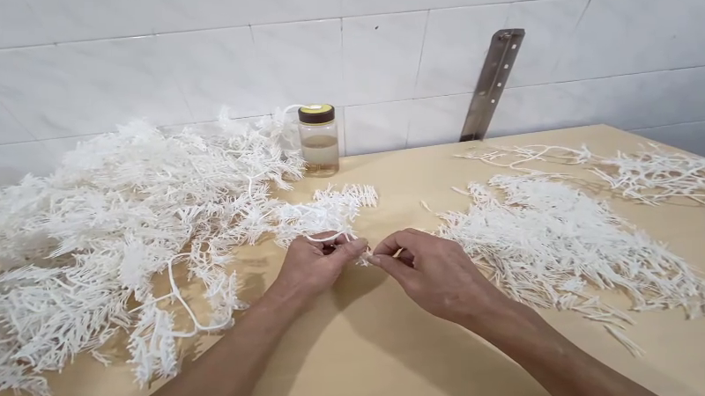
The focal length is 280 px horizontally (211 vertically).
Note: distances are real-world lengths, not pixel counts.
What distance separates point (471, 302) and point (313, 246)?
166mm

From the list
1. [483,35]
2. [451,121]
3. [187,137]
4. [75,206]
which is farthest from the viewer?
[451,121]

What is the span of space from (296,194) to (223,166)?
0.500 feet

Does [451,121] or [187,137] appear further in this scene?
[451,121]

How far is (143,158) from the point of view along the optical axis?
0.335 m

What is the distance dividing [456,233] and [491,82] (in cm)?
41.8

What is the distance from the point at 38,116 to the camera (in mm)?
385

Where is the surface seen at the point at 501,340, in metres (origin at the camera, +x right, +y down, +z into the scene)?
(0.114, 0.148, 0.274)

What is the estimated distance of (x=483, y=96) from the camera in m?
0.602

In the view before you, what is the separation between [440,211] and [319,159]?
0.802 feet

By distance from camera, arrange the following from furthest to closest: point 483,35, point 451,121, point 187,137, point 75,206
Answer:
point 451,121
point 483,35
point 187,137
point 75,206

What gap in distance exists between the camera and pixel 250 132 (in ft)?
1.559

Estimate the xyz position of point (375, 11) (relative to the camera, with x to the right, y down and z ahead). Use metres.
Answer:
(0.041, -0.398, 0.409)

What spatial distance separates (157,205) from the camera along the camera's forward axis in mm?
355

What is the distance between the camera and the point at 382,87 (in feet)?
1.743

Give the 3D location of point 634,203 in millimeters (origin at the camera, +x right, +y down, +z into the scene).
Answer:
(451, 5, 549)

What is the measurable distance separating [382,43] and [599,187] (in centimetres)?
50.6

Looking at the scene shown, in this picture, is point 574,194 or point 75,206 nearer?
point 75,206

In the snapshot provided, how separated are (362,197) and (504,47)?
449 mm

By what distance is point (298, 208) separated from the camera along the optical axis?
1.235 feet

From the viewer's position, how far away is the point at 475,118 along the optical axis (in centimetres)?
64.9

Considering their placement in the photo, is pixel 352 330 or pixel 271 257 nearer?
pixel 352 330

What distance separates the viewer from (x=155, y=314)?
316 millimetres
